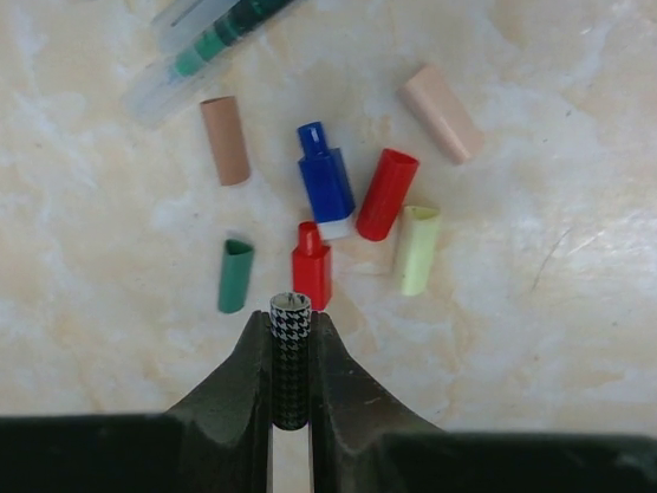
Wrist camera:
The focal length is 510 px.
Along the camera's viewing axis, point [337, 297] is 20.5 cm out.
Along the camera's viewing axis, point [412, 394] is 8.8 cm out.
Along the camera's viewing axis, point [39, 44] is 19.5 cm out.
